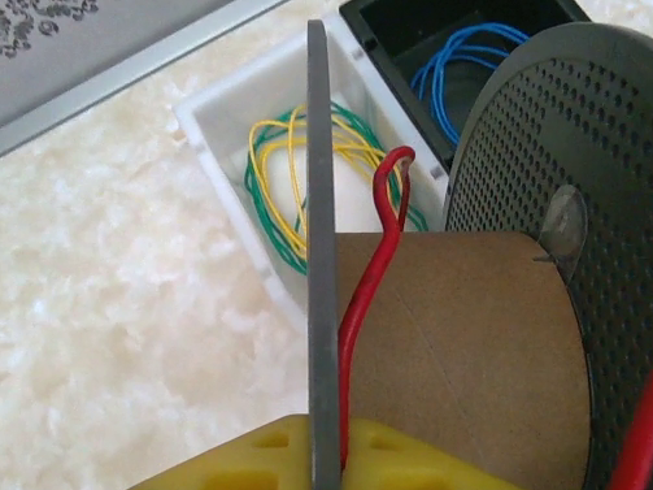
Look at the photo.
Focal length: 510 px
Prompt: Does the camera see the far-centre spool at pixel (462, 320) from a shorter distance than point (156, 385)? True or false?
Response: true

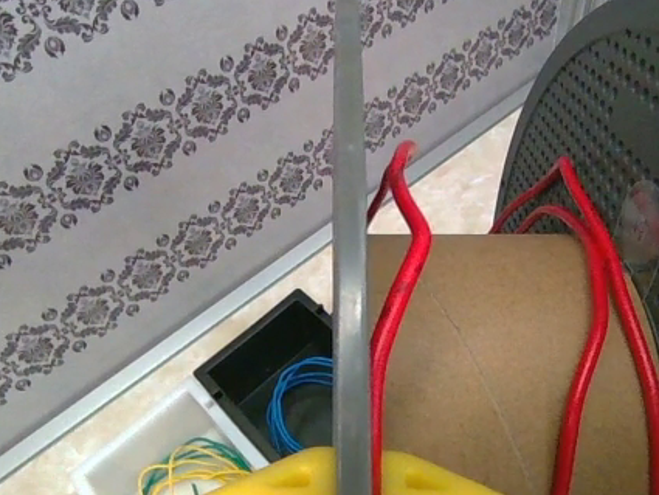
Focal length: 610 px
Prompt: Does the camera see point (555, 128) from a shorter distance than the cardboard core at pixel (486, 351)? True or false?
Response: false

